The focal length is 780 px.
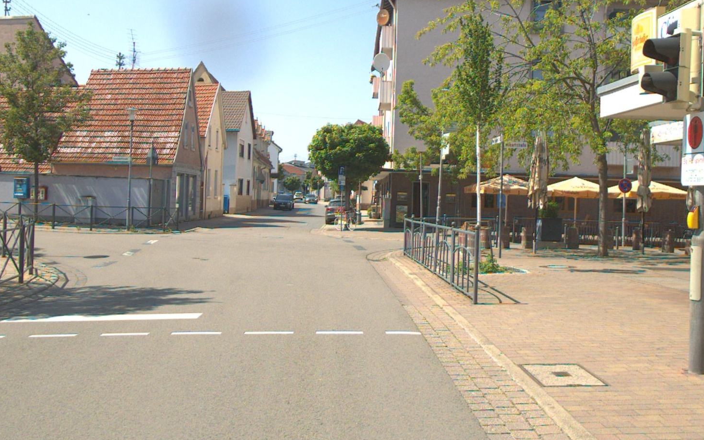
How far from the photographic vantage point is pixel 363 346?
25.1ft

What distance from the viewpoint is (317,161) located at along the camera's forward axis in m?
39.1

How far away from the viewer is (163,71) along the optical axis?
134ft

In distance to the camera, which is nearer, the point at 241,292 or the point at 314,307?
the point at 314,307

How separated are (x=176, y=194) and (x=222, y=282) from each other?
82.6ft

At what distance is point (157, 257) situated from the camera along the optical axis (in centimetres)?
1978

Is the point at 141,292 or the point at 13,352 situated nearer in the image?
the point at 13,352

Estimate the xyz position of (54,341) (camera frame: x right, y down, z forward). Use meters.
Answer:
(-3.03, 1.18, 8.02)

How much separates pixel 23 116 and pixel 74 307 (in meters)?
24.0

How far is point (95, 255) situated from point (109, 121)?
20.8 metres

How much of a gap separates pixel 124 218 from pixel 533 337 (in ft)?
91.9

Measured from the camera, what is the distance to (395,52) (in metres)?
41.0

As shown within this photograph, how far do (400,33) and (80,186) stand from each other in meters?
17.5

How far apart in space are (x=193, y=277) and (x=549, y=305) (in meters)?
7.21

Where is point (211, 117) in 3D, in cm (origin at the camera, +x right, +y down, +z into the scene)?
(-822, -571, 4529)

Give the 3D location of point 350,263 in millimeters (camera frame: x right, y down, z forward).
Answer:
(-31, 963, 18093)

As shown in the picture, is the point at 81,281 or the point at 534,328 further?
the point at 81,281

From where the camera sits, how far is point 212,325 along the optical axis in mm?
8954

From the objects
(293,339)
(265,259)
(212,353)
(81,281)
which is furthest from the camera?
(265,259)

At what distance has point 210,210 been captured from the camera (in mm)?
46889

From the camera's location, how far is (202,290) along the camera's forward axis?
12669 millimetres

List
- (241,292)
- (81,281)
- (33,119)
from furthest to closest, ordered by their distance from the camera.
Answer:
(33,119)
(81,281)
(241,292)

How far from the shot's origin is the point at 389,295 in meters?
11.8
